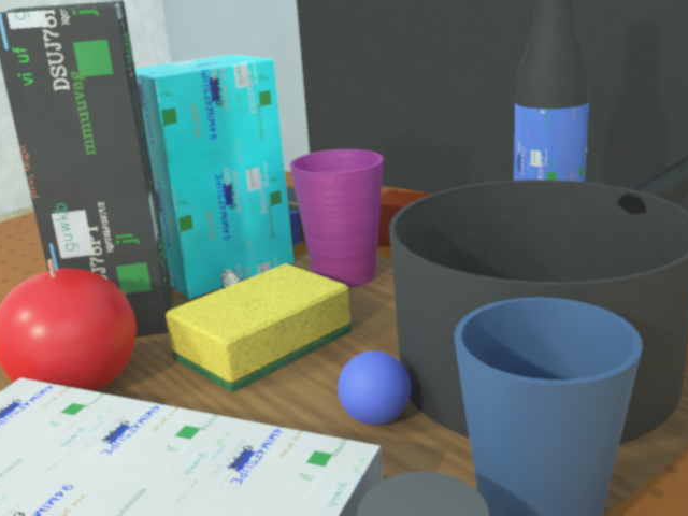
The sponge at [258, 325] or the ball at [374, 388]: which one is farther away from the camera?

It would be the sponge.

How far does the camera sit from the cup at [545, 420]?

28.6 cm or so.

Distance, the ball at [374, 388] to the sponge at [258, 325]?

Somewhere around 9.9 cm.

From the viewpoint of this shot, is the surface at [76, 90] under 100 cm away? Answer yes or no.

yes

Compute the depth of the box at [86, 147] in camera coordinates.

Around 48.8 cm.

For this image, determine the depth of the surface at [99, 511].

Roughly 31.8 cm from the viewpoint.

Taking 200 cm as the threshold, is the surface at [481, 132] beyond it from the camera? Answer yes or no.

no

